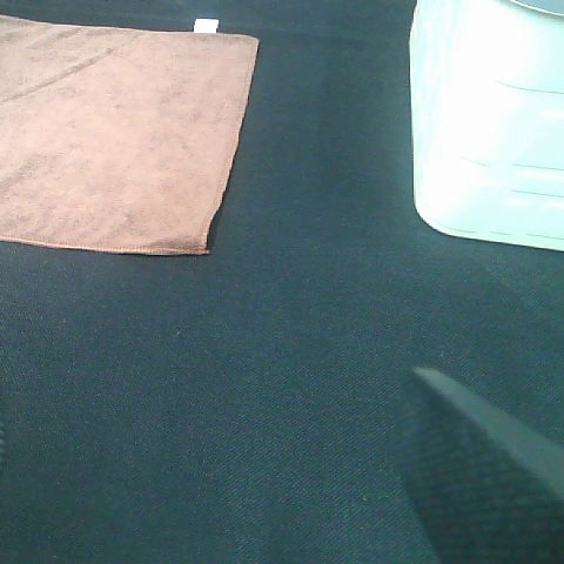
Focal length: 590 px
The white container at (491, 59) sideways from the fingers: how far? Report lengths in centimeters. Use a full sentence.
The off-center distance of the white container at (491, 59) from the gripper centerline is 17.6cm to the right.

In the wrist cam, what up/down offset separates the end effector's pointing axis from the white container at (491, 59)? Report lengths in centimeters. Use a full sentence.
Viewed through the wrist-mounted camera, the white container at (491, 59) is displaced vertically from the gripper's boresight by 5.9cm up.

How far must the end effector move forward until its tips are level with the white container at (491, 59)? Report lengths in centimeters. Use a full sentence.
The approach-axis offset between the TCP and the white container at (491, 59) is 26.0cm.

